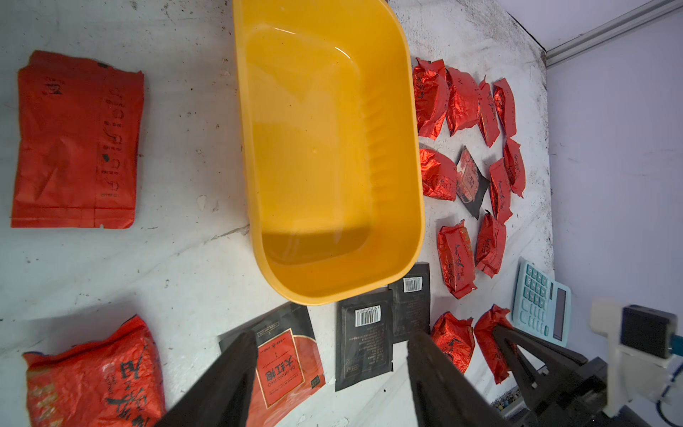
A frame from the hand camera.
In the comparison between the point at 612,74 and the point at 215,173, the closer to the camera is the point at 215,173.
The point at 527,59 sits 55.7 centimetres from the camera.
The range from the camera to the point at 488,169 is 41.8 centimetres.
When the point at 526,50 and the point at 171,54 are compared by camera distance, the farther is the point at 526,50.
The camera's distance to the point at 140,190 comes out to 17.4 centimetres.
